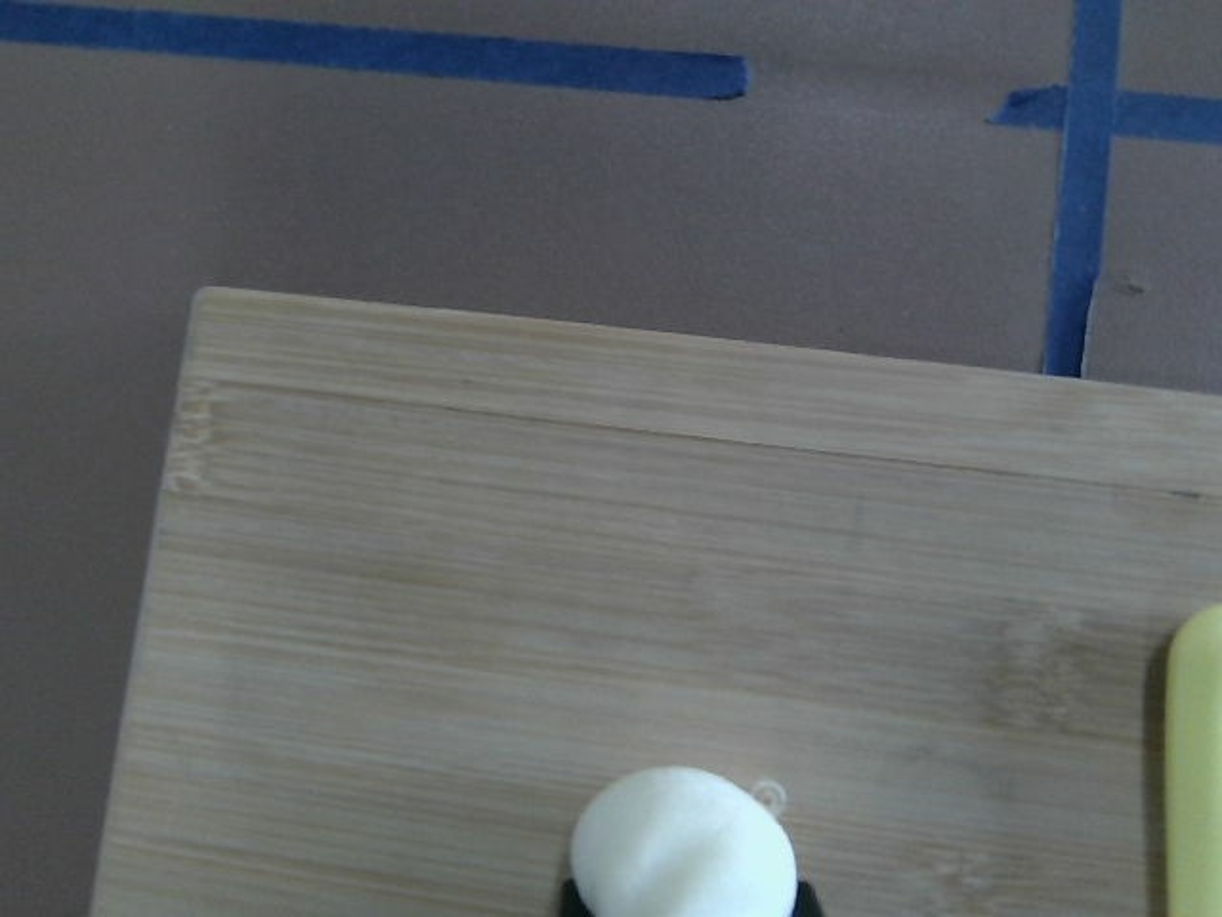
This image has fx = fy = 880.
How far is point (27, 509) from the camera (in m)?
0.19
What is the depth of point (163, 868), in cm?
16.9
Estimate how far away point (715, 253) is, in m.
0.19
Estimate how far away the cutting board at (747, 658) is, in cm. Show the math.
Physical size: about 19.2 cm
Edge pixels: (145, 600), (1160, 698)
Size in pixels = sqrt((1160 - 145)^2 + (698 - 600)^2) = 1020 px
Depth = focal length * physical size / size in pixels = 880 * 19.2 / 1020 = 16.6 cm
